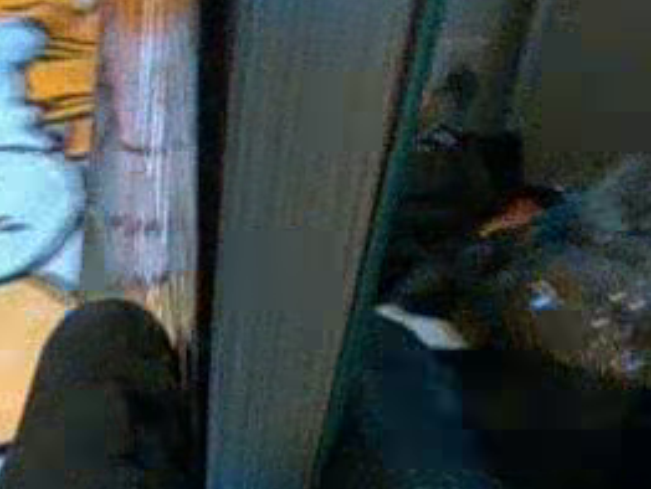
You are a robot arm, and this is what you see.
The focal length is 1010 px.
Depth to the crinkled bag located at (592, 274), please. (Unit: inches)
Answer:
38.4 in
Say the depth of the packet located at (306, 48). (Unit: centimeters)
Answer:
5.9 cm
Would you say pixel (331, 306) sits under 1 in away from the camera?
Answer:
No
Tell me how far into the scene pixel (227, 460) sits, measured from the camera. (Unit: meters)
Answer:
0.067 m
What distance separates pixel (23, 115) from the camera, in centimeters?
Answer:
51.3 cm
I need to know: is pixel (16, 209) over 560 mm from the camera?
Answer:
No
